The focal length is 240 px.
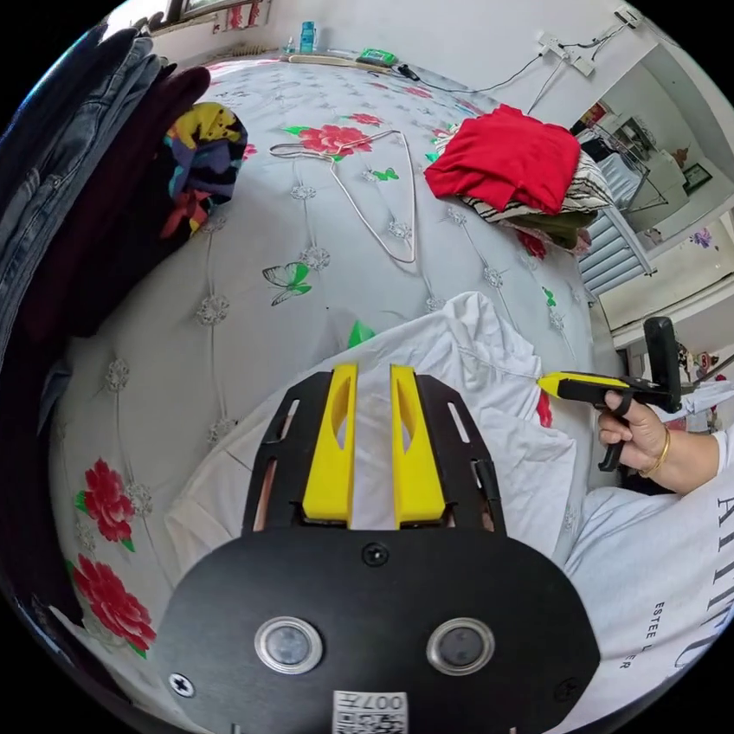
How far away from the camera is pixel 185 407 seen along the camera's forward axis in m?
0.194

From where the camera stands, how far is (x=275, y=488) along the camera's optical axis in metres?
0.066

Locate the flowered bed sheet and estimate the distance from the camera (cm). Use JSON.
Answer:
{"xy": [247, 315], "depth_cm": 23.0}

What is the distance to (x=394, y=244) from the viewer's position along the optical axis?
29.5cm

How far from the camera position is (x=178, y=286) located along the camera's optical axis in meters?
0.219

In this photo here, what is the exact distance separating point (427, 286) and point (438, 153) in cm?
41.1

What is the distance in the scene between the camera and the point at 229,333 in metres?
0.222

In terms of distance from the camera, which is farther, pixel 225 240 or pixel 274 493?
pixel 225 240

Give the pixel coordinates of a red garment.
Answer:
(505, 156)

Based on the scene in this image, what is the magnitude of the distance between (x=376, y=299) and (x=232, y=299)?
0.514ft

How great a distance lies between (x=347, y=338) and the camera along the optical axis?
0.246m

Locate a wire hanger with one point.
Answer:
(378, 220)

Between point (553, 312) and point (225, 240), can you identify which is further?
point (553, 312)

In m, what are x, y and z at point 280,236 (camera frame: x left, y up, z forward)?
(0.106, 0.158, 0.263)

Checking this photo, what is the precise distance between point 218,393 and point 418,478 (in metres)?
0.207

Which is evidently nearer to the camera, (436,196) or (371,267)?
(371,267)

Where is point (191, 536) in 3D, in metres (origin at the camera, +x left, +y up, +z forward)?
(0.162, -0.153, 0.155)

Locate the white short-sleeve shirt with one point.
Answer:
(481,358)

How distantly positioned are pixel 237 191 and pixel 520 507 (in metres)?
0.565

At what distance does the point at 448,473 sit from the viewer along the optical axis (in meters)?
0.070

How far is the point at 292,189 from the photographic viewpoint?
28.9 cm
